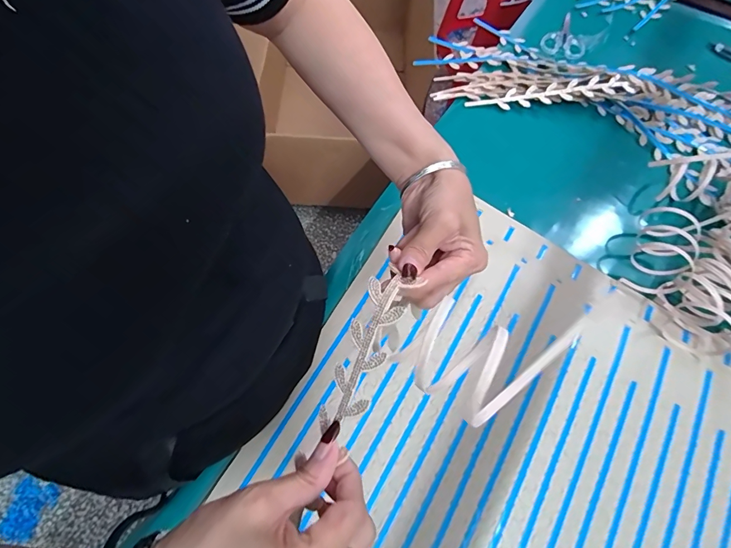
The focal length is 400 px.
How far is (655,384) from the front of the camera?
463mm

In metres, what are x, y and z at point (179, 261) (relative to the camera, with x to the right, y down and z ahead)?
(-0.104, -0.007, 0.214)

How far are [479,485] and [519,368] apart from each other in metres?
0.130

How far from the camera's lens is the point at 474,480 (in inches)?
16.43

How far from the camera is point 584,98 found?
61.7 centimetres

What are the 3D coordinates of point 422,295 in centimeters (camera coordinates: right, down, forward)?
(4.0, 1.5, 28.8)

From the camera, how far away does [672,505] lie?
42.0 cm

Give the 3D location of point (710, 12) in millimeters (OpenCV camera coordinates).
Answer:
(610, -467, 731)

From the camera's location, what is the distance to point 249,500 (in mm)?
212

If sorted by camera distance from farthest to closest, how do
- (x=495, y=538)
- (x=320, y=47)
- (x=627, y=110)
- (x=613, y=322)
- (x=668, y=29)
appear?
(x=668, y=29)
(x=627, y=110)
(x=613, y=322)
(x=495, y=538)
(x=320, y=47)

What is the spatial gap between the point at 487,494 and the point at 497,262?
254 mm

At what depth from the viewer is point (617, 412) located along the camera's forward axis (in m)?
0.450

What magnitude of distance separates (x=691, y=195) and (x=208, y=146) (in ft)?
2.159

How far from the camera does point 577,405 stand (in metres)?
0.449

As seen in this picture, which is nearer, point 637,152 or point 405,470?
point 405,470

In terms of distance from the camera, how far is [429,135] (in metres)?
0.326

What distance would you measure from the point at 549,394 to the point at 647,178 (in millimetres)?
383

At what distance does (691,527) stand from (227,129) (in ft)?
1.778

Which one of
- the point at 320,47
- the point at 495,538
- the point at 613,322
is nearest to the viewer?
the point at 320,47

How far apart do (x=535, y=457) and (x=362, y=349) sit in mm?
279

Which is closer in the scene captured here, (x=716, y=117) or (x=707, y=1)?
(x=716, y=117)

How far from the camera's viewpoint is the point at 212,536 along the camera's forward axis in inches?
7.90
